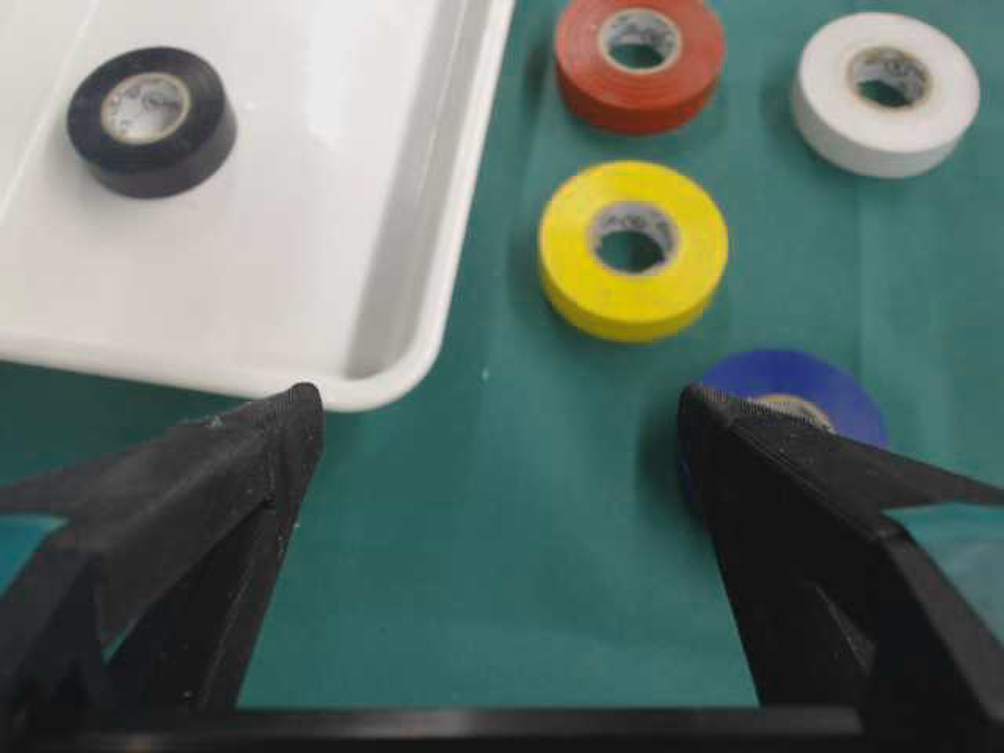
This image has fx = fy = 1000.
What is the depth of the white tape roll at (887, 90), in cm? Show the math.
Actual size ~ 7.4 cm
Opposite edges: (803, 56), (962, 135)
Apparent size = sqrt((962 - 803)**2 + (135 - 56)**2) = 178 px
Distance = focal length * actual size / apparent size = 1000 * 7.4 / 178 = 41.6 cm
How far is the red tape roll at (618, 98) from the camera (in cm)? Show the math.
Actual size ~ 7.0 cm
Opposite edges: (557, 67), (720, 67)
Apparent size = 720 - 557 = 163 px
Distance = focal length * actual size / apparent size = 1000 * 7.0 / 163 = 42.9 cm
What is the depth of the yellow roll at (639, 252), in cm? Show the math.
Actual size ~ 7.3 cm
Opposite edges: (540, 252), (727, 252)
Apparent size = 727 - 540 = 187 px
Distance = focal length * actual size / apparent size = 1000 * 7.3 / 187 = 39.0 cm
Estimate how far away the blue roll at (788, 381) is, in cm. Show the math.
Actual size ~ 5.9 cm
Opposite edges: (728, 359), (882, 417)
Apparent size = sqrt((882 - 728)**2 + (417 - 359)**2) = 165 px
Distance = focal length * actual size / apparent size = 1000 * 5.9 / 165 = 35.8 cm
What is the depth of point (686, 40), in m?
0.435
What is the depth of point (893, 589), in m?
0.091
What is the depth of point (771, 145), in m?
0.434
